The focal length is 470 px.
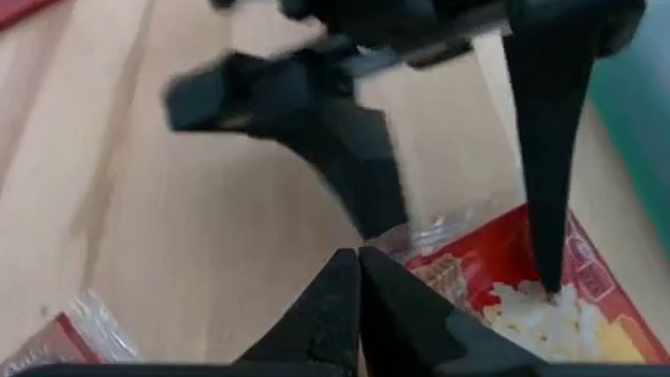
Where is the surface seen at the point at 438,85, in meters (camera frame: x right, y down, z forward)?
(0.054, -0.054, 0.249)

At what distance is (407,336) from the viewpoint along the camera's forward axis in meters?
0.067

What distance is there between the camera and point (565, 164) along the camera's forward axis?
13.2cm

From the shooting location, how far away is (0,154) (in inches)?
8.00

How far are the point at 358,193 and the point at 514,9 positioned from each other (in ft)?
0.226

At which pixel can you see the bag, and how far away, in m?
(524, 307), 0.139 m

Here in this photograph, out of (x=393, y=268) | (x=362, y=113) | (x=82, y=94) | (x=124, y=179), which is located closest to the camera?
(x=393, y=268)

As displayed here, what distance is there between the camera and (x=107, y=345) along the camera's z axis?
0.533ft

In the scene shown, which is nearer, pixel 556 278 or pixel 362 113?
pixel 556 278

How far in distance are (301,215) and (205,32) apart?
0.128 meters

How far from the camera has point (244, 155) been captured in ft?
0.701

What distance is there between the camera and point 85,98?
0.225m

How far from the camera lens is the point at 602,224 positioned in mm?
209

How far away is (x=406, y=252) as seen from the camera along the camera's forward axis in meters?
0.151

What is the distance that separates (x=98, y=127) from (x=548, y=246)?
0.640ft

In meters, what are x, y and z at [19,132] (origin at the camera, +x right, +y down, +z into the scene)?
(-0.148, -0.026, 0.211)

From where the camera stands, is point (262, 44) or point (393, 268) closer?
point (393, 268)

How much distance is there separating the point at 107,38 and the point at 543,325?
0.812 feet
